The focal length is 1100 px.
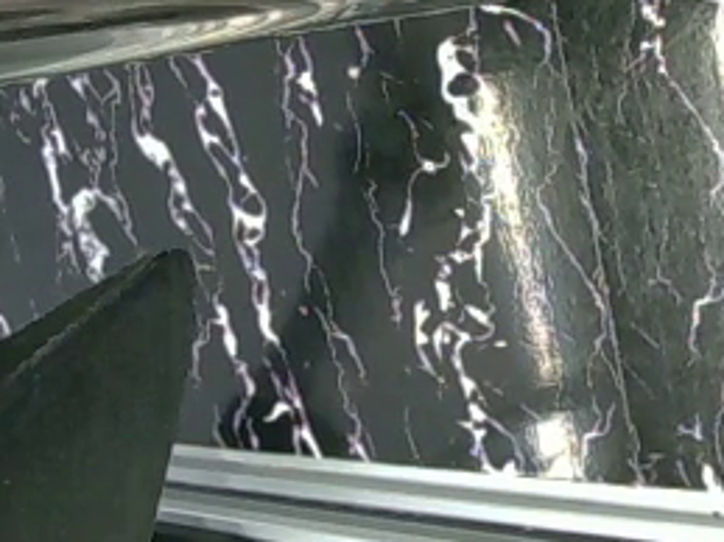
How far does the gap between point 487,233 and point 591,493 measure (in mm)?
123

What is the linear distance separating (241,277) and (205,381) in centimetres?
7.8

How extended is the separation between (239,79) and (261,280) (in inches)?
4.23

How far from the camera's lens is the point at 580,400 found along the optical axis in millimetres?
480

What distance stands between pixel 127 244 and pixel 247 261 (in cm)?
10.0

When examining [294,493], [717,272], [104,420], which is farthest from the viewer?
[294,493]

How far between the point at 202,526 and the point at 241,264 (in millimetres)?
180

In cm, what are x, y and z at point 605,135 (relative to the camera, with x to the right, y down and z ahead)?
(9.8, -5.5, 43.3)

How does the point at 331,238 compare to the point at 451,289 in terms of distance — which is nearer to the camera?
the point at 451,289

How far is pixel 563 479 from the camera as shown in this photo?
498 mm

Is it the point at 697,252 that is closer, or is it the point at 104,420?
the point at 104,420

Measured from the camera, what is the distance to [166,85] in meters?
0.598

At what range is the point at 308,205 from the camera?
0.553 m

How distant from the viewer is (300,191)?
55.4 cm

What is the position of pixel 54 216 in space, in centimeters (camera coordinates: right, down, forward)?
(-18.8, -3.5, 70.0)

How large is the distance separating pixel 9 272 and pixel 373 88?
0.351 metres

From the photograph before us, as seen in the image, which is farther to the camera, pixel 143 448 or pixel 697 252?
pixel 697 252

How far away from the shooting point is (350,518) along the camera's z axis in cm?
59.9

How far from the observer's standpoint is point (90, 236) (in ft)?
2.234

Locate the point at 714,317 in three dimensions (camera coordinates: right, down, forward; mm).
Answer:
(139, 18, 425)

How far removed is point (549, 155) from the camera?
17.83 inches

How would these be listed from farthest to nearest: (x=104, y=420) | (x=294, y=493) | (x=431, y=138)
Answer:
(x=294, y=493) > (x=431, y=138) > (x=104, y=420)

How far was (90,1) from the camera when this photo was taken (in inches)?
5.92
